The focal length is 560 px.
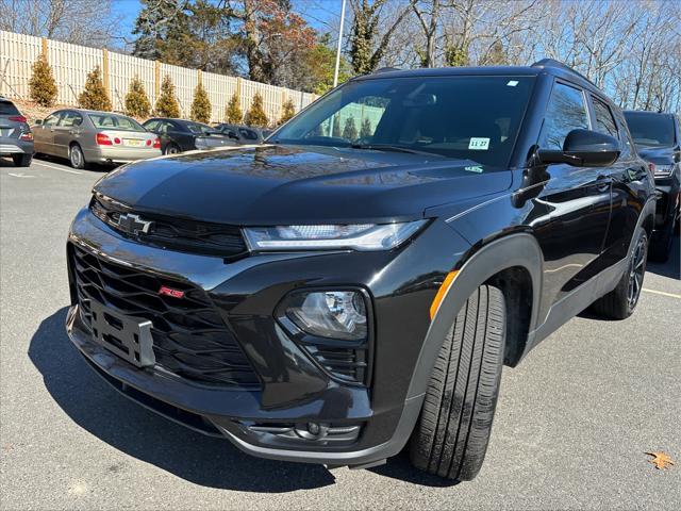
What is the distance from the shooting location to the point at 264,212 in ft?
6.07

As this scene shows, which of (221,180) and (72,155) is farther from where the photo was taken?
(72,155)

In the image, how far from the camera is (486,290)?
224 cm

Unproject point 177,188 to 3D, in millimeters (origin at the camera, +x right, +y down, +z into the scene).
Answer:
(-613, -250, 2113)

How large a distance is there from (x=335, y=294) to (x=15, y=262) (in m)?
4.54

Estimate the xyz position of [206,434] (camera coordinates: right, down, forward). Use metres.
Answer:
(-0.46, 0.62, 1.94)

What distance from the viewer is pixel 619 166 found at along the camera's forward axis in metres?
3.73

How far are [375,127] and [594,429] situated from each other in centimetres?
201

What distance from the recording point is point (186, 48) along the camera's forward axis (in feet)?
123

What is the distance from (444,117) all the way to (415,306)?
5.10ft

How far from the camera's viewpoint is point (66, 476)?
229cm

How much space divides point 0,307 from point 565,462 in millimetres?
3825

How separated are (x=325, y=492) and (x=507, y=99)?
2095 millimetres

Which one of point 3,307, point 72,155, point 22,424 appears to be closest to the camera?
point 22,424

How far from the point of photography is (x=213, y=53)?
36.9 m

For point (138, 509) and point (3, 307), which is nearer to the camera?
point (138, 509)

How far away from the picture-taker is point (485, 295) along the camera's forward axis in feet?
7.28

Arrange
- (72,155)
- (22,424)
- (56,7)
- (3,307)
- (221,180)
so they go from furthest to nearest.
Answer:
(56,7) → (72,155) → (3,307) → (22,424) → (221,180)

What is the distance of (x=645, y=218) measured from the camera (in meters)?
4.48

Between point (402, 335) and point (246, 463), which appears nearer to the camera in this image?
point (402, 335)

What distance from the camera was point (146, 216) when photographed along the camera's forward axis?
2086mm

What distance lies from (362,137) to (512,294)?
1.23 m

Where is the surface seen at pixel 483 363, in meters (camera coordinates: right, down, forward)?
(0.55, 0.42, 2.17)
